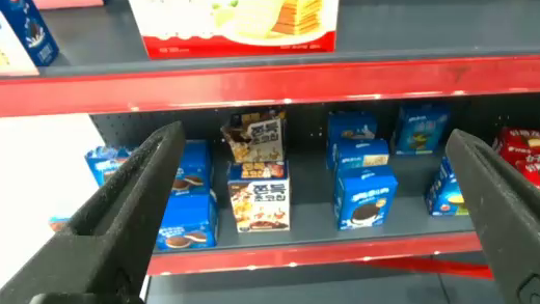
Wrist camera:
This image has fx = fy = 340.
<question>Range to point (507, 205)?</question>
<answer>About 3.4 inches</answer>
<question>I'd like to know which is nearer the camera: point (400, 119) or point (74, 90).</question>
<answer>Point (74, 90)</answer>
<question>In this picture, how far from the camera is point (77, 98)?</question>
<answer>About 14.6 inches</answer>
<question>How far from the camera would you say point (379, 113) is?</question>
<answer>About 30.4 inches</answer>
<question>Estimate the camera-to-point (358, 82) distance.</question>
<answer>About 14.1 inches</answer>
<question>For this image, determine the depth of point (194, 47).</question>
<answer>About 14.2 inches</answer>
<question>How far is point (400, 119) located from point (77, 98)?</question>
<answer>About 23.5 inches</answer>
